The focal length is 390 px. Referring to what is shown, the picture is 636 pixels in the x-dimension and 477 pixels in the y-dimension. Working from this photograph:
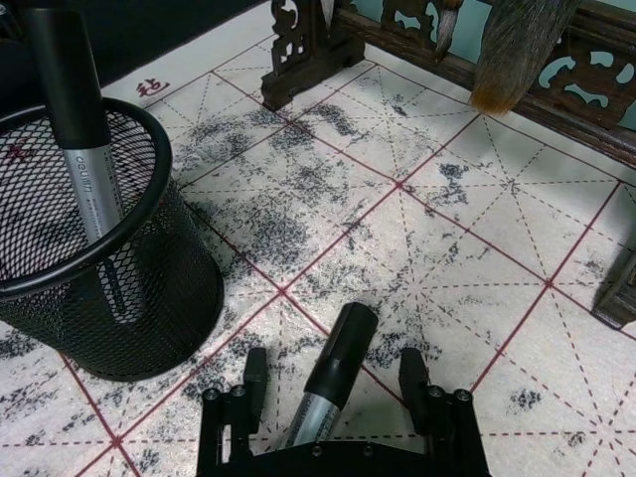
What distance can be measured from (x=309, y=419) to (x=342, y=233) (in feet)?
0.338

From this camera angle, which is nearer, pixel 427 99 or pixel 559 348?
pixel 559 348

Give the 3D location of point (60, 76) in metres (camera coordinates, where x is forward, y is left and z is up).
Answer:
(0.129, 0.085, 0.054)

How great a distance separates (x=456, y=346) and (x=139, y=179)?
16.7cm

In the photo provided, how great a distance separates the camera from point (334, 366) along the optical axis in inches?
6.55

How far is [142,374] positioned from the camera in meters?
0.178

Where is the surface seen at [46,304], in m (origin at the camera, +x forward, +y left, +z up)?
(0.121, 0.084, -0.021)

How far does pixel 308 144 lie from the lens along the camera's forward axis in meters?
0.267

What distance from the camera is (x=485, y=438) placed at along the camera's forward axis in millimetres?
163

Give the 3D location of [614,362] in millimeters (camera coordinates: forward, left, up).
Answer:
(178, -137, -57)

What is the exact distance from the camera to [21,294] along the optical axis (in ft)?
0.347

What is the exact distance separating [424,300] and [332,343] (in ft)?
0.186

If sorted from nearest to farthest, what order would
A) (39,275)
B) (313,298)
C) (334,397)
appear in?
(39,275), (334,397), (313,298)

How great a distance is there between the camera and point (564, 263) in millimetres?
207

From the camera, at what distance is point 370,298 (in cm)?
20.1

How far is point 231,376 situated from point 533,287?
0.158 meters

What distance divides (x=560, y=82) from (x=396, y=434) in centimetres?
17.9

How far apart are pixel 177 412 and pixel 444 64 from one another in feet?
0.741

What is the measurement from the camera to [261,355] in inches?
6.67

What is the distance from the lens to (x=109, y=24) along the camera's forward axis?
1.225 feet

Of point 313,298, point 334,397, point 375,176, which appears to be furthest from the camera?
point 375,176

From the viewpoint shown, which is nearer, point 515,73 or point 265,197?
point 515,73
